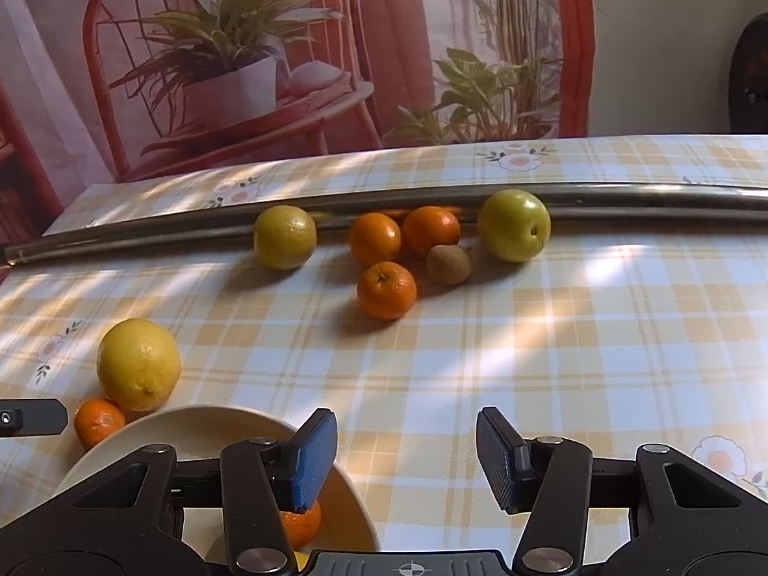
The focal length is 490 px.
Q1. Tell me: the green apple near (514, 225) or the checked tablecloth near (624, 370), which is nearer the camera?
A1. Pretty sure it's the checked tablecloth.

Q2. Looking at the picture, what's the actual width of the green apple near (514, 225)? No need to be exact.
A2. Around 48 mm, I'd say.

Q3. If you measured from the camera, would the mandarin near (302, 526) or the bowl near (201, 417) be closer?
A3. The mandarin, by the look of it.

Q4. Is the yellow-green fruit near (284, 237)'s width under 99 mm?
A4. yep

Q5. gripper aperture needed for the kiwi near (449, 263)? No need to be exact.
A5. About 29 mm across.

